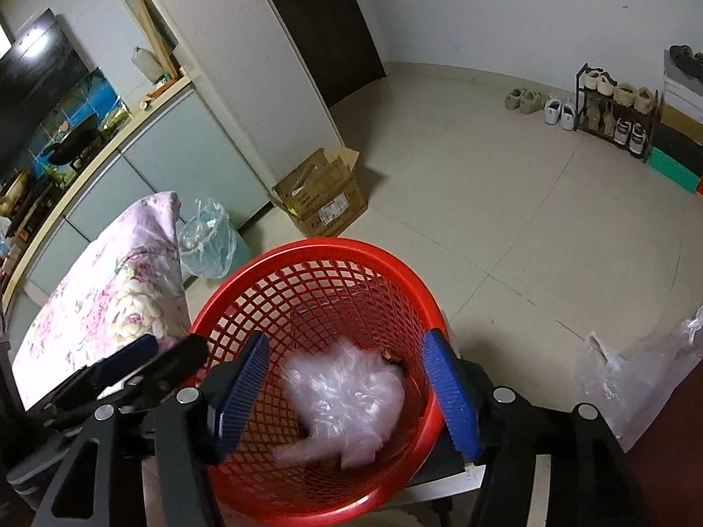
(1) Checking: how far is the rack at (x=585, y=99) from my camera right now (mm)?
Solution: Approx. 914 mm
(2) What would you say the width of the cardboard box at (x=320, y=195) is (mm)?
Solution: Approx. 284 mm
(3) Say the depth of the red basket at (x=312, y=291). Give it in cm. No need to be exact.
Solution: Approx. 27 cm
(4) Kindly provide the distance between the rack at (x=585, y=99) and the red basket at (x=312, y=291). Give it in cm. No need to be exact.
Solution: Approx. 149 cm
